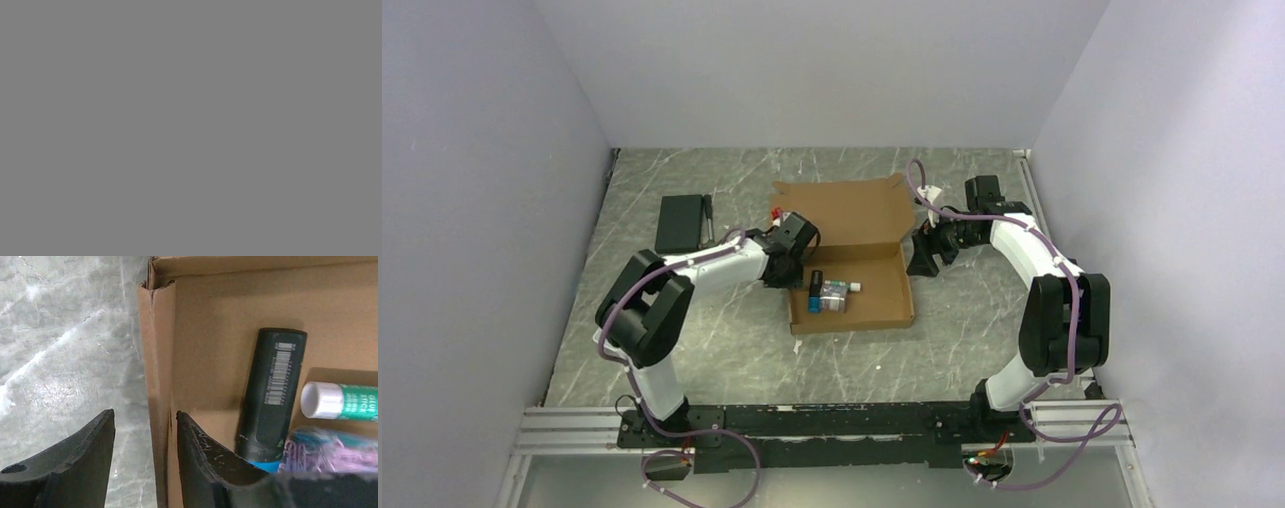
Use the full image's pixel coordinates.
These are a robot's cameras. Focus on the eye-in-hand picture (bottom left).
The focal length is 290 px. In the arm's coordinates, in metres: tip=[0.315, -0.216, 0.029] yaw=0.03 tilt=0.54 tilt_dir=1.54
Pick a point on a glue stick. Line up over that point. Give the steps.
Glue stick: pixel (367, 403)
Where the gripper would land: (145, 402)
Offset right in the image: about 0.113 m
Offset up in the image: about 0.011 m
Image right, in the arm's axes = (cos(yaw), sin(yaw)) = (cos(0.03), sin(0.03)) = (1.000, 0.030)
Image up, in the arm's axes = (-sin(yaw), cos(yaw)) = (-0.030, 1.000)
Move = offset right * image right + offset up * image up = 0.113 * (1.000, 0.030) + 0.011 * (-0.030, 1.000) = (0.113, 0.014) m
New position = tip + move = (0.315, -0.216) + (0.113, 0.014) = (0.428, -0.202) m
Distance to move = sqrt(0.113^2 + 0.014^2) = 0.114 m
Lined up before the move (within 0.02 m)? 0.114 >= 0.02, so no
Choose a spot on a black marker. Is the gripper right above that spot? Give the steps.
Black marker: pixel (272, 388)
Where the gripper would land: (145, 402)
Offset right in the image: about 0.065 m
Offset up in the image: about 0.016 m
Image right, in the arm's axes = (cos(yaw), sin(yaw)) = (cos(0.03), sin(0.03)) = (1.000, 0.030)
Image up, in the arm's axes = (-sin(yaw), cos(yaw)) = (-0.030, 1.000)
Move = offset right * image right + offset up * image up = 0.065 * (1.000, 0.030) + 0.016 * (-0.030, 1.000) = (0.065, 0.018) m
New position = tip + move = (0.315, -0.216) + (0.065, 0.018) = (0.380, -0.198) m
Distance to move = sqrt(0.065^2 + 0.018^2) = 0.067 m
Lined up (within 0.02 m)? 0.067 >= 0.02, so no
